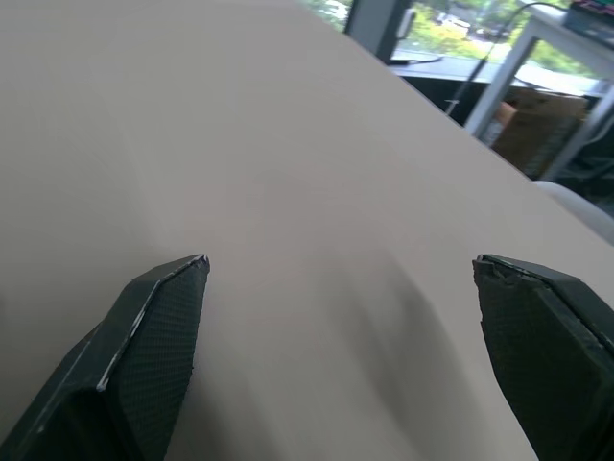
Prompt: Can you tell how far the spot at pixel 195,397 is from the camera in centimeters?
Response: 8.5

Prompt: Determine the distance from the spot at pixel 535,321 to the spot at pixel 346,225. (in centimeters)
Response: 7.1

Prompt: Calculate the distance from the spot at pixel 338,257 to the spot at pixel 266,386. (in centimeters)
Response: 4.8

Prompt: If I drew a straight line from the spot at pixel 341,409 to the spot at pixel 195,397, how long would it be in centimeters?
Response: 3.4

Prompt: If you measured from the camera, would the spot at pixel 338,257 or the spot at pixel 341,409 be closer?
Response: spot at pixel 341,409

